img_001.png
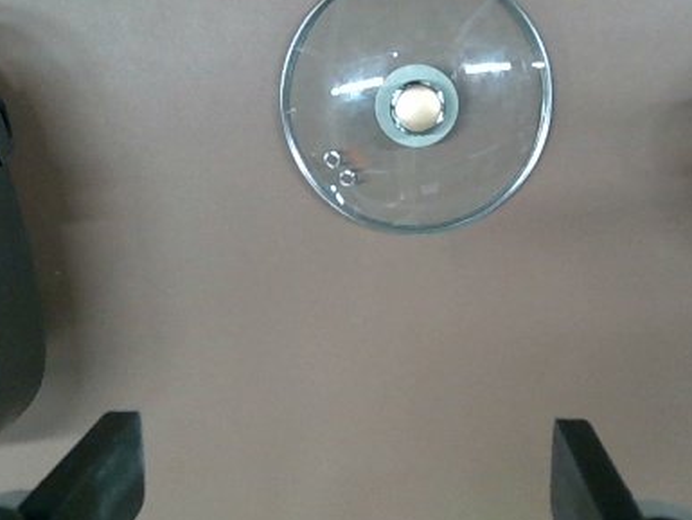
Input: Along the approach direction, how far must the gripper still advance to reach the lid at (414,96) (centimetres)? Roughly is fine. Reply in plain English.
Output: About 43cm along the axis.
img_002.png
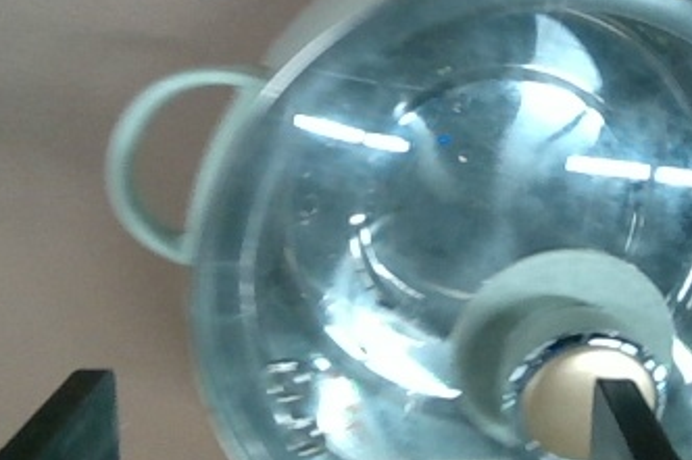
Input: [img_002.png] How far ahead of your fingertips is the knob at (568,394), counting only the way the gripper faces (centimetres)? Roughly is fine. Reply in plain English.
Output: Approximately 5cm.
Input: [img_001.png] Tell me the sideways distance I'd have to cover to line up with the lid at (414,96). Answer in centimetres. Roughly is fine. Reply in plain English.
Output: 3cm right to line up with the lid at (414,96).
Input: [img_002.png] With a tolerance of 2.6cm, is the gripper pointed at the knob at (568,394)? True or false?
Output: false
